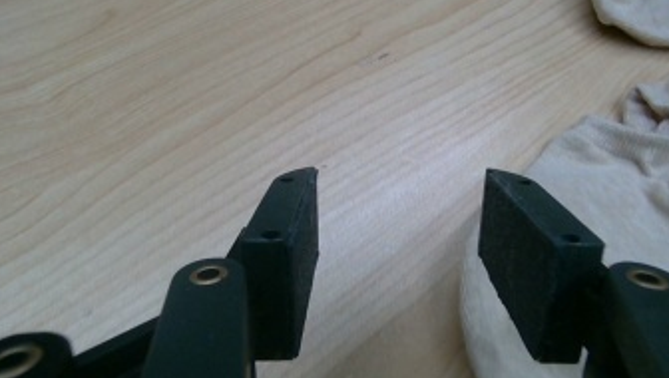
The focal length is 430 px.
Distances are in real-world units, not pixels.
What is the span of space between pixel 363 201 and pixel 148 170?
8.7cm

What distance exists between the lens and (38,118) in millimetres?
193

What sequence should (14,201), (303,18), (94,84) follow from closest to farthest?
(14,201), (94,84), (303,18)

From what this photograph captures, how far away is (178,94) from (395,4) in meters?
0.124

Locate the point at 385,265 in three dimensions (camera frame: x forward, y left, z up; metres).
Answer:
(0.152, -0.018, -0.027)

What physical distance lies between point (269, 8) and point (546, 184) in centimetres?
16.6

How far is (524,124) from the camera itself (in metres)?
0.185

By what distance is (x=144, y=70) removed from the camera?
209 mm

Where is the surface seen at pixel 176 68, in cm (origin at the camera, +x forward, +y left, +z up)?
(20.9, 7.5, 5.8)

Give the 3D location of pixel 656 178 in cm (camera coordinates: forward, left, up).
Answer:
(16.4, -12.8, 0.4)

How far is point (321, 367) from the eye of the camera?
0.135 metres

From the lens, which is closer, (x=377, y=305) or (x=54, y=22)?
(x=377, y=305)

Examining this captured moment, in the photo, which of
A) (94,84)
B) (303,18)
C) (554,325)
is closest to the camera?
(554,325)

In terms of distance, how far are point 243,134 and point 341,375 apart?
0.104 metres

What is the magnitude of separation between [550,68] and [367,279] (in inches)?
5.54

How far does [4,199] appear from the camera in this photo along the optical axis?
17.1 centimetres

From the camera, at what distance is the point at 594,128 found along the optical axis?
172 mm

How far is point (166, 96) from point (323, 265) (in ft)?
0.362

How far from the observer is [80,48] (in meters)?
0.218

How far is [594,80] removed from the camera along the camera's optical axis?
198mm

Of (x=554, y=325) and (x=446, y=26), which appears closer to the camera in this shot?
(x=554, y=325)

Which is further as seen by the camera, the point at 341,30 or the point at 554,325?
the point at 341,30

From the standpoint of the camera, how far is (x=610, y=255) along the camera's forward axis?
5.92 inches
